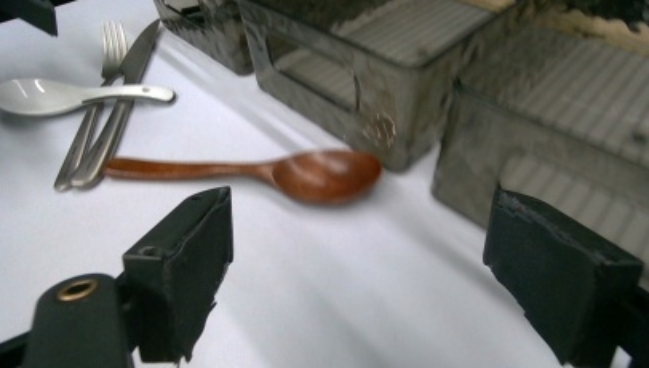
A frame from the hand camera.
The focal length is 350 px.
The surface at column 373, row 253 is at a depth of 7.2 in.
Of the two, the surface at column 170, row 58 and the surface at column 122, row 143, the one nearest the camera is the surface at column 122, row 143.
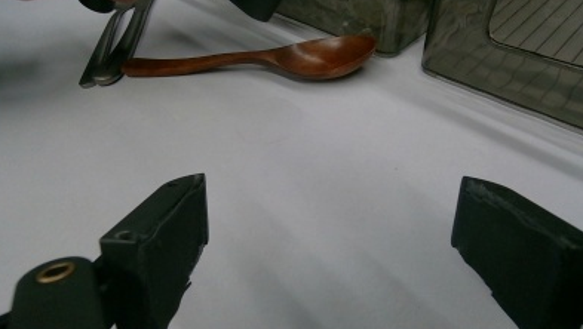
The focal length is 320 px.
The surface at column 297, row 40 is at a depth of 9.7 in.
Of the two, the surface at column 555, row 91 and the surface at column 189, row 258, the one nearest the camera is the surface at column 189, row 258.
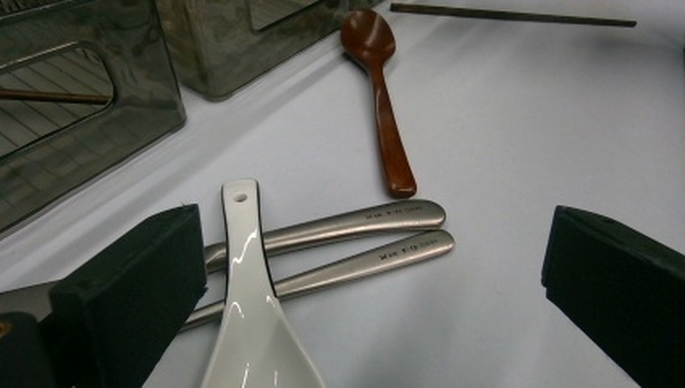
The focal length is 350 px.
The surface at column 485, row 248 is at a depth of 6.6 in.
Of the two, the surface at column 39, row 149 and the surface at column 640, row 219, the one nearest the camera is the surface at column 39, row 149.
